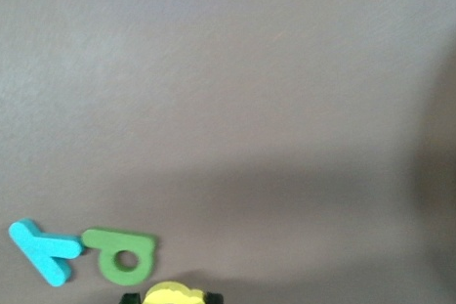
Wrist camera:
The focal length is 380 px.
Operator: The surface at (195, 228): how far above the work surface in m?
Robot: about 0.000m
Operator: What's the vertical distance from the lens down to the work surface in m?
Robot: about 0.174m
